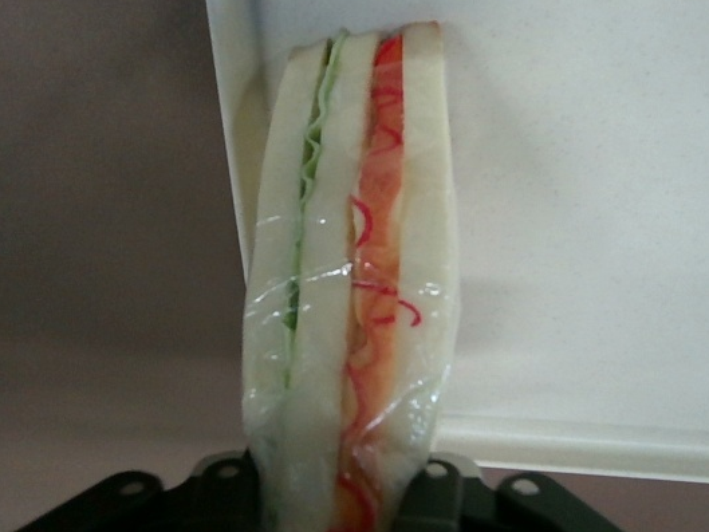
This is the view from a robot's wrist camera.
(1) what depth is the point at (456, 460) at
Solution: It's roughly 0.119m from the lens.
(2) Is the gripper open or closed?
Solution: Closed around the item
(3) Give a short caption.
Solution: Sandwich between gripper fingers by a white tray
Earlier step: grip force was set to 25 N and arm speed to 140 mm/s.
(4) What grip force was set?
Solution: The grip force was set to 25 N.
(5) Nearer to camera: the point at (398, 375), or the point at (345, 109)?
Solution: The point at (398, 375) is closest.
(6) Give the depth of the sandwich at (349, 292) relative to the camera.
Solution: Maybe 0.117m.
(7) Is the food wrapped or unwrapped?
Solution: Wrapped in clear plastic
